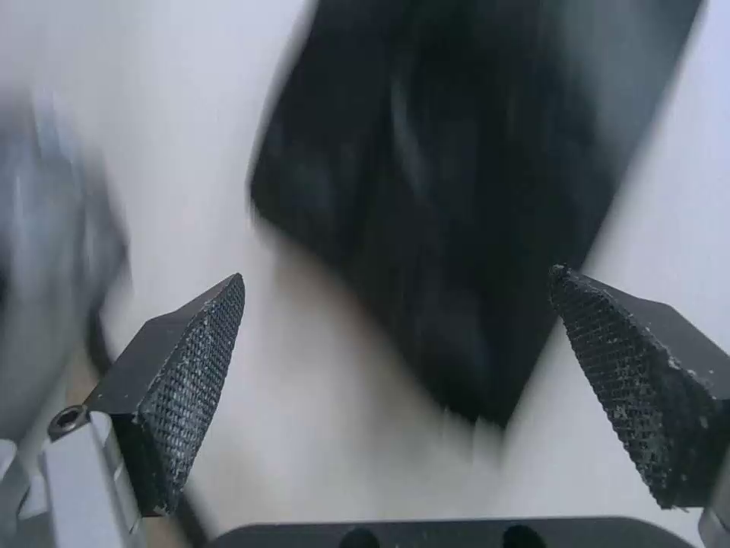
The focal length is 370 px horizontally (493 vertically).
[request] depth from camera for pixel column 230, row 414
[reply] 50.8 centimeters
